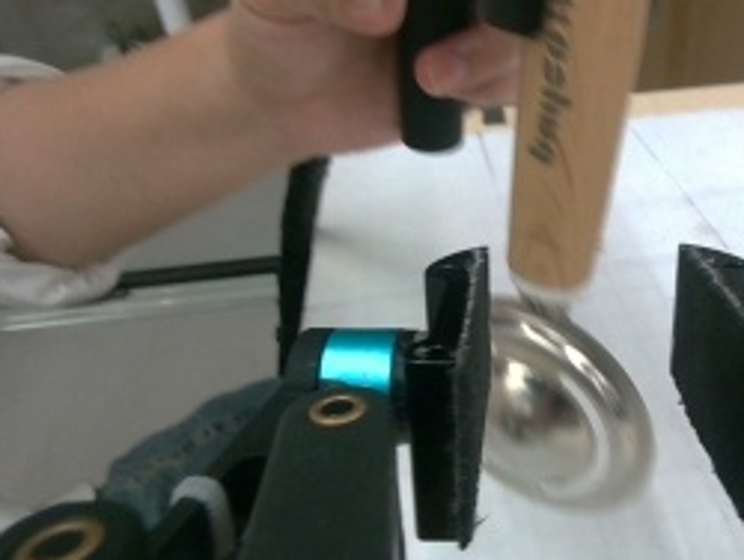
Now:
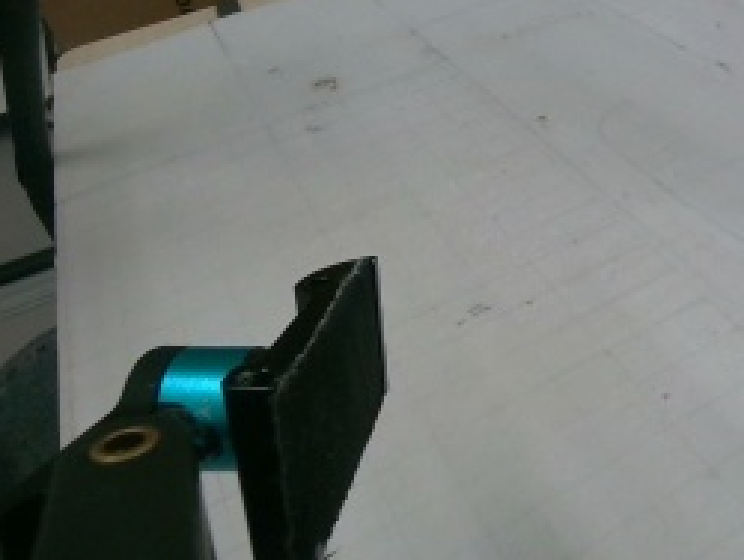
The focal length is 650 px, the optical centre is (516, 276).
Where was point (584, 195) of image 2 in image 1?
out of view
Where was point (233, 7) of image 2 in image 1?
[499, 118]
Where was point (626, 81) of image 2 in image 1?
out of view
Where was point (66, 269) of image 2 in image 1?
hidden
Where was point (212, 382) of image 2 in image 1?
on the gripper
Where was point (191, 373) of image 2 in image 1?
on the gripper
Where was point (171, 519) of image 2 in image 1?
on the gripper
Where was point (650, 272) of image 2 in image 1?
out of view
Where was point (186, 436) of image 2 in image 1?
on the gripper
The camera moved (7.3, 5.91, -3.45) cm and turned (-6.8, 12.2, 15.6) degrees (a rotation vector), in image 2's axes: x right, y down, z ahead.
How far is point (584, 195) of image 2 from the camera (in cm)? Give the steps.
Match in image 1: out of view, so can't triangulate
Depth: about 31.3 cm
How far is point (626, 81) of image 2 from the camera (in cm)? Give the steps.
Match in image 1: out of view, so can't triangulate
Depth: about 38.6 cm
